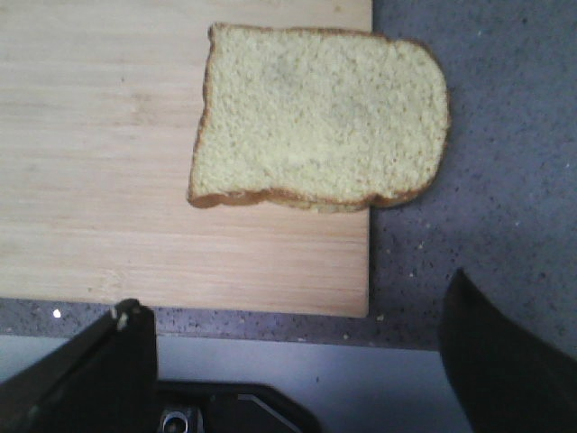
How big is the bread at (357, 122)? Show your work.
Real span ≈ 13.8 cm
Edges: (202, 115), (447, 127)
Apparent span = √((447 − 202)² + (127 − 115)²) = 245 px
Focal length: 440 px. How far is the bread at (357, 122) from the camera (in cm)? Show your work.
Depth = focal length × real span ÷ apparent span = 440 × 13.8 ÷ 245 = 24.8 cm
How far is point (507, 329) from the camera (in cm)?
9.0
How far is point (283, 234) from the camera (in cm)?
25.5
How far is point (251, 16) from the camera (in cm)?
29.7
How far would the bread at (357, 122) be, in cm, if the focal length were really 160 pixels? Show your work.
Depth = focal length × real span ÷ apparent span = 160 × 13.8 ÷ 245 = 9.0 cm
